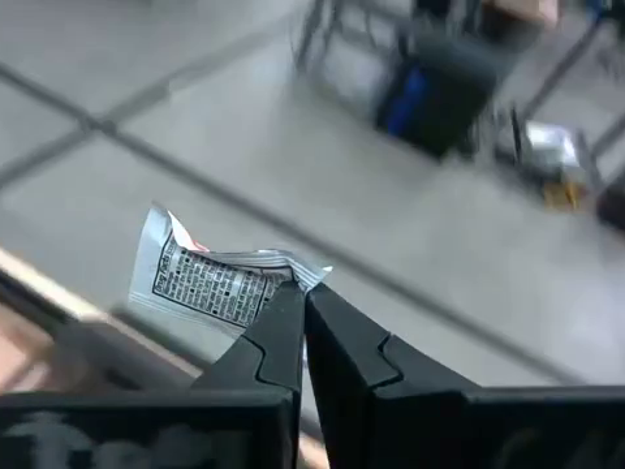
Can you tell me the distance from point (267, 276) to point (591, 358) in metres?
2.257

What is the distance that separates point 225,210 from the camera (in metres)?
1.801

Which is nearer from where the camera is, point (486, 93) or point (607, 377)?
point (607, 377)

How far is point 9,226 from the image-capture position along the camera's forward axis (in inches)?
55.09

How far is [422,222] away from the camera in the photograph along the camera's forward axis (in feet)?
7.269

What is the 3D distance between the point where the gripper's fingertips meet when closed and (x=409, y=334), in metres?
1.677

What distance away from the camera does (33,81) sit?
1.970 m

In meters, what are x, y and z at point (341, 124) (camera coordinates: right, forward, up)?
(0.170, 2.586, 0.664)

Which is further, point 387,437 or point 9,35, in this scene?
point 9,35

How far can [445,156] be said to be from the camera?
8.488 ft

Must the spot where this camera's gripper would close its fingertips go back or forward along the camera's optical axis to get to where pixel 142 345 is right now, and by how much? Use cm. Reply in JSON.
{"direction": "forward", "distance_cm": 19.3}

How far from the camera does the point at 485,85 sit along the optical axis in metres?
2.244

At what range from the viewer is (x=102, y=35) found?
244.6 centimetres

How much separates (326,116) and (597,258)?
67.78 inches

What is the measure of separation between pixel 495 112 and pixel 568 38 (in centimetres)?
115.0

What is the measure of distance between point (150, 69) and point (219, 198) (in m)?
1.084

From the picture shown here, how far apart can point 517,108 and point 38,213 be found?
300.3 cm

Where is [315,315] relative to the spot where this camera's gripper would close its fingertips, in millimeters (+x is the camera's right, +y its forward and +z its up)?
(1, -20, 1)

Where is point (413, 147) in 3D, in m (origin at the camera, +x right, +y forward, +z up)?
(0.603, 2.634, 0.525)

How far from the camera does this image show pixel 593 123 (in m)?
3.432

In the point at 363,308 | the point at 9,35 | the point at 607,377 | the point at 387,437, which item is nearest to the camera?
the point at 387,437

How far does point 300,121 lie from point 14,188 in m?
1.506

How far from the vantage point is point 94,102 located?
2005 mm

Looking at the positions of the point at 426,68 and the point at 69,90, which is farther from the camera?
the point at 426,68

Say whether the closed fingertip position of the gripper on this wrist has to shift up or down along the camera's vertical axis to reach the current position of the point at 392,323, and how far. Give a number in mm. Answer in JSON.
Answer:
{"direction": "down", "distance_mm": 332}

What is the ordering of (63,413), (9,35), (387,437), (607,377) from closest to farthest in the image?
(63,413) < (387,437) < (607,377) < (9,35)

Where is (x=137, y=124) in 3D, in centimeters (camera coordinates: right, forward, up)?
(-85.7, 199.5, 53.8)
